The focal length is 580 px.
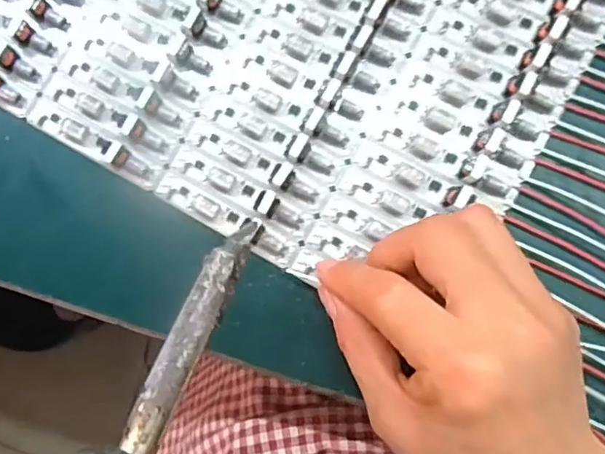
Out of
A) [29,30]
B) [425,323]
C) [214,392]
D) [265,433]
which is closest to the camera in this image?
[425,323]

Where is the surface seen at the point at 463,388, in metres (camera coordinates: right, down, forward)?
(0.050, 0.051, 0.196)

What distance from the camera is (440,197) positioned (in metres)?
0.285

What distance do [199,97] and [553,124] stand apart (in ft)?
0.547

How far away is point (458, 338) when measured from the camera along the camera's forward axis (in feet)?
0.670

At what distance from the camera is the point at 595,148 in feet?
0.962

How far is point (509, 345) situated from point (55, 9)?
0.251m

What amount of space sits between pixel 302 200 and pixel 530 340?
0.117 m

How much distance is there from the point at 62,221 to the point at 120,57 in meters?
0.086

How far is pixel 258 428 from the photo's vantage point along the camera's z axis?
366 mm

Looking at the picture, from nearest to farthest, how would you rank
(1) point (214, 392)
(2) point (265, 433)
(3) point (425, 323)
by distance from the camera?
(3) point (425, 323) → (2) point (265, 433) → (1) point (214, 392)

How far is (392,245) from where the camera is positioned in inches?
9.53

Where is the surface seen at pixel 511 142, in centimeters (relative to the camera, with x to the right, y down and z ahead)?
(9.5, -4.0, 28.8)

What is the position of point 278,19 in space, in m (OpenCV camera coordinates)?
(-0.013, -0.102, 0.286)

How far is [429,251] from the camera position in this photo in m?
0.226

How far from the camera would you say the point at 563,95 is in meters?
0.293

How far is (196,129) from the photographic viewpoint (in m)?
0.279

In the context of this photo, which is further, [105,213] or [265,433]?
[265,433]

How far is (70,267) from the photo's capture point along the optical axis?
0.889ft

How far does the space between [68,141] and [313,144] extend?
0.121 metres

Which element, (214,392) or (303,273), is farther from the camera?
(214,392)

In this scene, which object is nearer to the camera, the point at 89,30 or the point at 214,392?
the point at 89,30

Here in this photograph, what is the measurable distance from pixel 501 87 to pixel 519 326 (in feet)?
0.435
